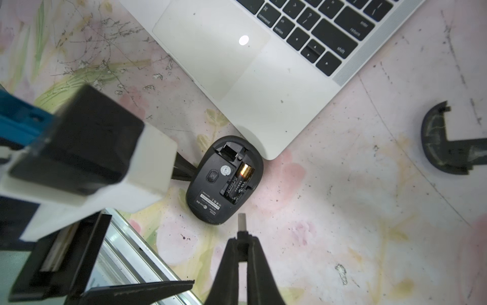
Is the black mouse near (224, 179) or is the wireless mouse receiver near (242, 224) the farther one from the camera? black mouse
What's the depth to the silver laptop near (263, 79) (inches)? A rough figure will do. 7
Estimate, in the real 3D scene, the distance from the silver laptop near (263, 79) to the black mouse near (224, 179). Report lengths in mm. 104
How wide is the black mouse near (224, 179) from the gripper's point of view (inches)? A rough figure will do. 2
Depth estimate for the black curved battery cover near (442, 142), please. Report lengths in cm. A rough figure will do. 14
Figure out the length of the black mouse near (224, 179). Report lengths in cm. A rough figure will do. 9
